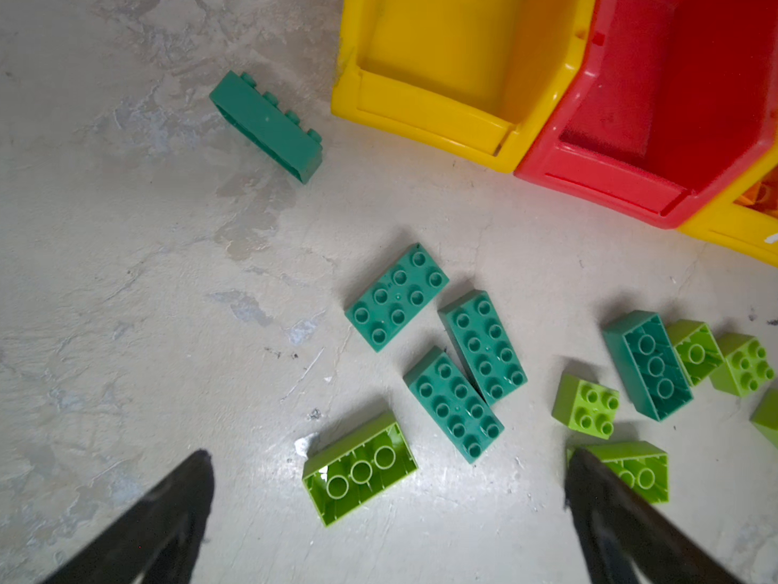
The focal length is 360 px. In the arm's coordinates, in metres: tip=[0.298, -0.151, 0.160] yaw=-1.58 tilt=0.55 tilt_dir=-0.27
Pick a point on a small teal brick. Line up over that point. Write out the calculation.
Small teal brick: at (453, 403)
Going straight down, the gripper lands at: (351, 356)
Gap right in the picture ≈ 0.064 m
Gap up in the picture ≈ -0.026 m
Picture right, in the arm's axes = (cos(yaw), sin(yaw)) = (cos(-1.58), sin(-1.58)) = (-0.009, -1.000)
Picture up, in the arm's axes = (-sin(yaw), cos(yaw)) = (1.000, -0.009)
Move = gap right * picture right + gap up * picture up = 0.064 * (-0.009, -1.000) + (-0.026) * (1.000, -0.009) = (-0.027, -0.064) m
Goal = tip + move = (0.298, -0.151) + (-0.027, -0.064) = (0.271, -0.215) m
Distance to move = sqrt((-0.027)^2 + (-0.064)^2) = 0.069 m
Lined up before the move (within 0.02 m)? 0.069 >= 0.02, so no
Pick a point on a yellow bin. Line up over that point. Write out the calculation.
Yellow bin: at (464, 27)
Going straight down, the gripper lands at: (351, 356)
Gap right in the picture ≈ 0.078 m
Gap up in the picture ≈ 0.214 m
Picture right, in the arm's axes = (cos(yaw), sin(yaw)) = (cos(-1.58), sin(-1.58)) = (-0.009, -1.000)
Picture up, in the arm's axes = (-sin(yaw), cos(yaw)) = (1.000, -0.009)
Move = gap right * picture right + gap up * picture up = 0.078 * (-0.009, -1.000) + 0.214 * (1.000, -0.009) = (0.213, -0.080) m
Goal = tip + move = (0.298, -0.151) + (0.213, -0.080) = (0.511, -0.231) m
Distance to move = sqrt(0.213^2 + (-0.080)^2) = 0.228 m
Lined up before the move (within 0.02 m)? 0.228 >= 0.02, so no
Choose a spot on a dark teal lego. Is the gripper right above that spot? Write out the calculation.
Dark teal lego: at (251, 112)
Going straight down, the gripper lands at: (351, 356)
Gap right in the picture ≈ -0.058 m
Gap up in the picture ≈ 0.135 m
Picture right, in the arm's axes = (cos(yaw), sin(yaw)) = (cos(-1.58), sin(-1.58)) = (-0.009, -1.000)
Picture up, in the arm's axes = (-sin(yaw), cos(yaw)) = (1.000, -0.009)
Move = gap right * picture right + gap up * picture up = -0.058 * (-0.009, -1.000) + 0.135 * (1.000, -0.009) = (0.136, 0.057) m
Goal = tip + move = (0.298, -0.151) + (0.136, 0.057) = (0.434, -0.094) m
Distance to move = sqrt(0.136^2 + 0.057^2) = 0.147 m
Lined up (within 0.02 m)? 0.147 >= 0.02, so no
